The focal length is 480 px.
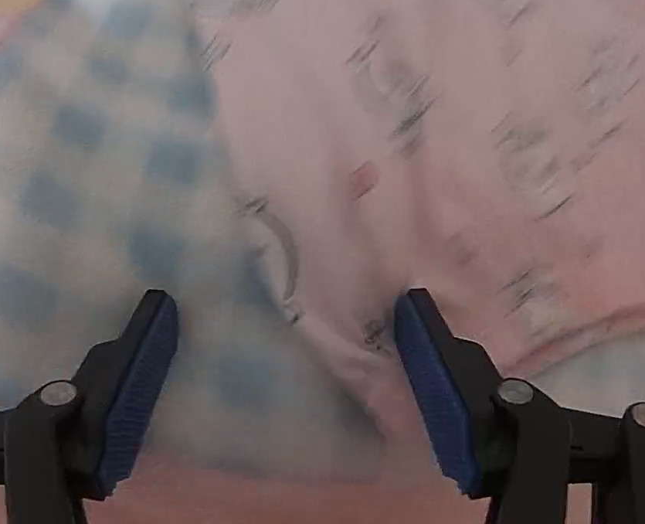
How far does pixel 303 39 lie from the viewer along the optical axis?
0.496ft

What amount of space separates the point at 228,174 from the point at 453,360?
0.254 feet

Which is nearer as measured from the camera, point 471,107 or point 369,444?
point 369,444

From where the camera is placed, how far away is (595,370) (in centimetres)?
14.9

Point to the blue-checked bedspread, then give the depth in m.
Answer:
[47,160], 0.108 m

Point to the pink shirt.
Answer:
(449, 98)

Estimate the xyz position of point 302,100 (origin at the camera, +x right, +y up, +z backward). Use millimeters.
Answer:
(-6, 50, -141)

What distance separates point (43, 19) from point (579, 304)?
0.667ft

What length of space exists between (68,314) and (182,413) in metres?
0.036

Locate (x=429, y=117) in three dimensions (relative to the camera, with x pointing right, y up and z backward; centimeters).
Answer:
(3.7, 4.7, -15.2)

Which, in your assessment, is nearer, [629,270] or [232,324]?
[232,324]

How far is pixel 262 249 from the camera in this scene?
124 mm

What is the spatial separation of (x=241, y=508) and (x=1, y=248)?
0.084m

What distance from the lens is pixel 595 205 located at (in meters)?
0.166

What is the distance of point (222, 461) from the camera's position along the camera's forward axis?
0.104m

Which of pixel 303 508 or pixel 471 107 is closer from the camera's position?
pixel 303 508

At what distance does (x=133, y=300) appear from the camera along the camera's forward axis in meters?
0.110

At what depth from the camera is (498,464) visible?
6.9cm

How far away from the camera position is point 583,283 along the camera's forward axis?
14.8cm
